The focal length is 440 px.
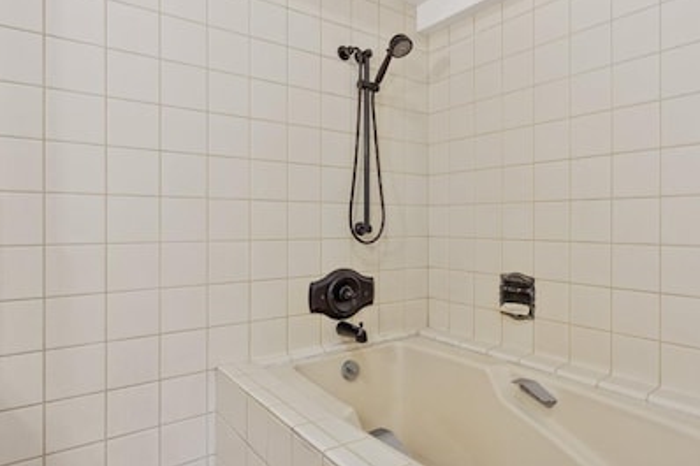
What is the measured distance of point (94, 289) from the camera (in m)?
1.36

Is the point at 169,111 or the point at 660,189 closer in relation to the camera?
the point at 660,189

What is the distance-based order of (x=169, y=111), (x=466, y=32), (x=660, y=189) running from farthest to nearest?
(x=466, y=32) > (x=169, y=111) > (x=660, y=189)

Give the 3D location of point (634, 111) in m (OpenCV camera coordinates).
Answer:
(0.87, -0.37, 1.25)

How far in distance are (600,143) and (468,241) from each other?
659mm

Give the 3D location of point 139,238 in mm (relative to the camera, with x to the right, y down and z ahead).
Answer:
(-632, 14, 1421)

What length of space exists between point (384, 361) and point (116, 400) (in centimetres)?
93

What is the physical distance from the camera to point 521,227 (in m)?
1.59

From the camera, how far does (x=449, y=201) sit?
191cm

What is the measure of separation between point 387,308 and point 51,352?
116 centimetres

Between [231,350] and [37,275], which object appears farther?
[231,350]

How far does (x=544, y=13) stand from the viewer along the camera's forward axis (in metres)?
1.49

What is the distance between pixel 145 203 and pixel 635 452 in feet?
5.15

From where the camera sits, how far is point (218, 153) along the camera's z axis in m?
1.53

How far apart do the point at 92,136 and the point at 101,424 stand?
0.84 meters

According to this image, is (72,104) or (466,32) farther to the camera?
(466,32)

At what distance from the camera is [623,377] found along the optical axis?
1.29m

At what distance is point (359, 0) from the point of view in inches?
71.0

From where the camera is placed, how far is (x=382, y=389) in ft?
5.87

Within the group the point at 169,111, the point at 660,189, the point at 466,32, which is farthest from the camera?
the point at 466,32

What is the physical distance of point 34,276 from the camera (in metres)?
1.29

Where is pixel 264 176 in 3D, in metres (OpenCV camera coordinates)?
(-0.30, -0.20, 1.62)

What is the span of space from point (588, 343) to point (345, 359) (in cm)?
88
